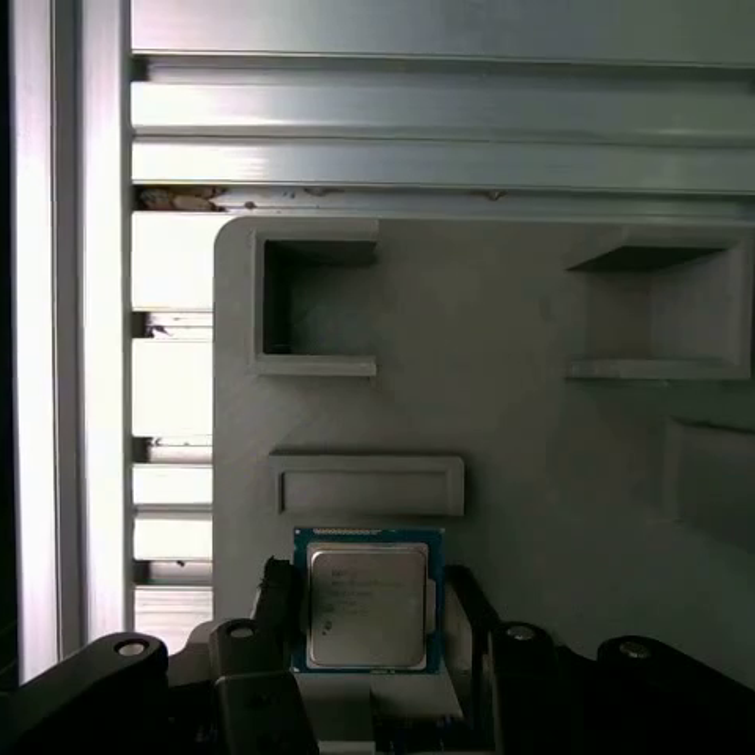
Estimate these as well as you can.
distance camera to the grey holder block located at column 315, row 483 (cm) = 18.4
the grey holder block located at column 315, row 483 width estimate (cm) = 1.7
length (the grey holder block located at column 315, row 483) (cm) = 5.5
